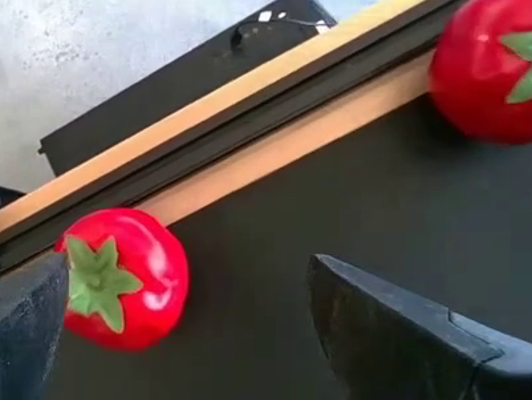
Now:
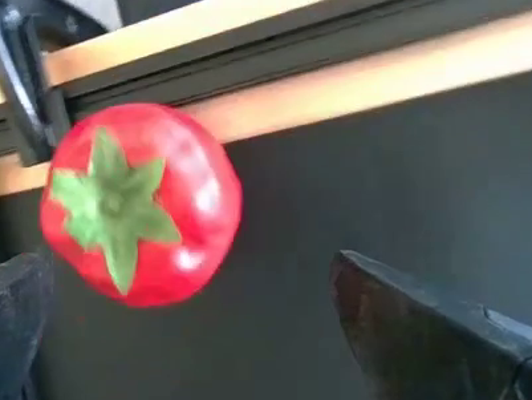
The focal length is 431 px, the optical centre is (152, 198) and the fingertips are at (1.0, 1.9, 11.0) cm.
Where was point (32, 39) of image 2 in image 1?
out of view
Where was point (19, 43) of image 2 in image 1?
out of view
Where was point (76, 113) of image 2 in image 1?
out of view
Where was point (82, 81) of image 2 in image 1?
[4, 233]
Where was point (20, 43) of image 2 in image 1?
out of view
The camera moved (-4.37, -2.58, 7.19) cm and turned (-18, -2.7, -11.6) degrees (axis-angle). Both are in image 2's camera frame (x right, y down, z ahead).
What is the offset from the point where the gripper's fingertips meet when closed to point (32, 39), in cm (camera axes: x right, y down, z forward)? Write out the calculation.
In image 1: out of view, so can't triangulate
Depth by eye ~ 16.7 cm
Right of the camera = (x - centre x) * depth / focal length = (32 - 152) * 16.7 / 431 = -4.6 cm
Down from the camera = (y - centre y) * depth / focal length = (39 - 198) * 16.7 / 431 = -6.2 cm
Offset = (right, down, depth) - fingertips = (-4.6, -6.2, 16.7) - (1.0, 1.9, 11.0) = (-5.6, -8.1, 5.7) cm
Would closing now pinch that exact spot? no
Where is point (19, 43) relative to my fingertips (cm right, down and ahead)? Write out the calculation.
In image 1: out of view, so can't triangulate
Depth by eye ~ 16.4 cm
Right of the camera = (x - centre x) * depth / focal length = (19 - 152) * 16.4 / 431 = -5.1 cm
Down from the camera = (y - centre y) * depth / focal length = (43 - 198) * 16.4 / 431 = -5.9 cm
Offset = (right, down, depth) - fingertips = (-5.1, -5.9, 16.4) - (1.0, 1.9, 11.0) = (-6.1, -7.8, 5.4) cm
Would closing now pinch that exact spot? no
